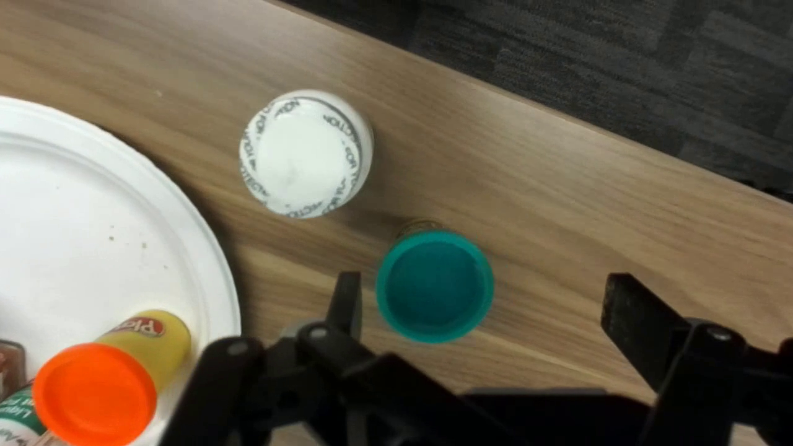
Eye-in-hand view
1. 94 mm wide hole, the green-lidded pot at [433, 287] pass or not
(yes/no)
Yes.
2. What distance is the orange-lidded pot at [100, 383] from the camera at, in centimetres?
20.1 cm.
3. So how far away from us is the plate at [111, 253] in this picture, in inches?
9.4 in.
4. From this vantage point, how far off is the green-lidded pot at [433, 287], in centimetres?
19.9 cm.
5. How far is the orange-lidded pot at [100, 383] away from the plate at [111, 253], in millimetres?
70 mm.
